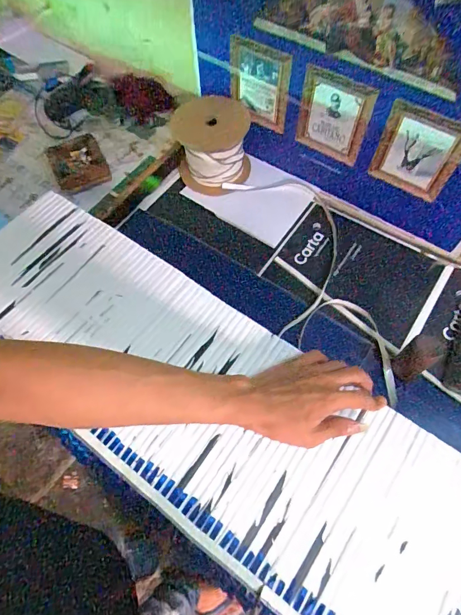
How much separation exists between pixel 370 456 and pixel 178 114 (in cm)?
75.8

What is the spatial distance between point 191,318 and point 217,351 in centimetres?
5.7

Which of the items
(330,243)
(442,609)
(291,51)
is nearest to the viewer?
(442,609)

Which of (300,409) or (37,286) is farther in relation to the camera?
(37,286)

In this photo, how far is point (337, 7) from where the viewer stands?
57.5 centimetres

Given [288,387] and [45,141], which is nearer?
[288,387]

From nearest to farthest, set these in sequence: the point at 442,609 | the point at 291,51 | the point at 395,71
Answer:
the point at 442,609, the point at 395,71, the point at 291,51

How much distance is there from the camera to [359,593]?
0.363 meters

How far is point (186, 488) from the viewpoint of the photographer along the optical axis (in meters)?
0.403

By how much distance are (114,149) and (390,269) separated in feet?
2.087

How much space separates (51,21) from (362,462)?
4.101 feet

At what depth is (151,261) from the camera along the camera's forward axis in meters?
0.541

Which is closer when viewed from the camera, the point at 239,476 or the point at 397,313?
the point at 239,476

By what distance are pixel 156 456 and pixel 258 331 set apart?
18.9cm

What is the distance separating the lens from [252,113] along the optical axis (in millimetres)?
794

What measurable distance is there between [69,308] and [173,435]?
0.718 ft

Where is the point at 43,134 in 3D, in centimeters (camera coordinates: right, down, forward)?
(-41.8, -38.5, 86.3)

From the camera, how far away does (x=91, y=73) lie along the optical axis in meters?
0.962

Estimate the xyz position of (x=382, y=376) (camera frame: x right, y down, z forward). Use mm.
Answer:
(242, 110, 615)

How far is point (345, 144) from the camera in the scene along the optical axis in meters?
0.738

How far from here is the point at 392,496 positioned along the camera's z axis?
15.81 inches

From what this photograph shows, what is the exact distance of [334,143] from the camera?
0.749 metres

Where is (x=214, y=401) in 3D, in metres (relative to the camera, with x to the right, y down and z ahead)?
(-0.016, 0.094, 0.385)
